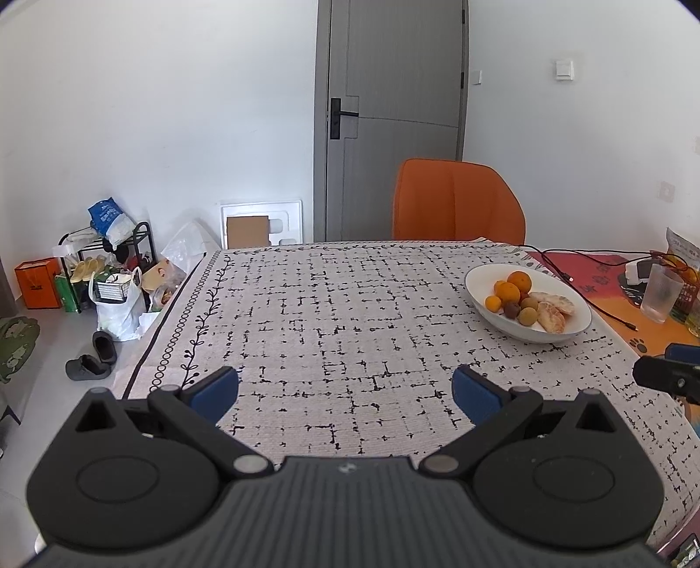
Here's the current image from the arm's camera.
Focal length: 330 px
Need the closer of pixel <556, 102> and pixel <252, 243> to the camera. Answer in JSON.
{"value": "pixel <556, 102>"}
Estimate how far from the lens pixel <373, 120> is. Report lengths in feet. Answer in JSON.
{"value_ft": 5.3}
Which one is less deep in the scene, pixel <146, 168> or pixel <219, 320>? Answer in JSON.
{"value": "pixel <219, 320>"}
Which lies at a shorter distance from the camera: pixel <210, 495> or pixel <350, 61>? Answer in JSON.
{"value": "pixel <210, 495>"}
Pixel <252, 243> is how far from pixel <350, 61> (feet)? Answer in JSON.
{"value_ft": 3.8}
